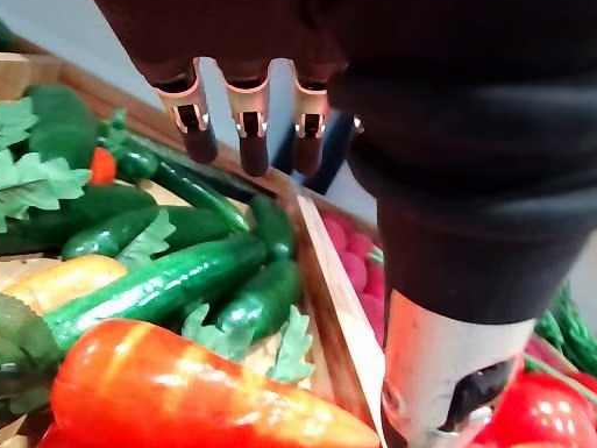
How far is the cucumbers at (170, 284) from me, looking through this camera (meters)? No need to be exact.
approximately 0.20 m
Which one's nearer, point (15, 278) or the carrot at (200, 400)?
the carrot at (200, 400)
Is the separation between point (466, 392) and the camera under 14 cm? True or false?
true
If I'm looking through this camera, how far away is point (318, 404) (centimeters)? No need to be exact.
approximately 14 cm
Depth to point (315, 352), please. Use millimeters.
approximately 225 mm
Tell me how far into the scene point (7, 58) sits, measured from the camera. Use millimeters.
approximately 370 mm
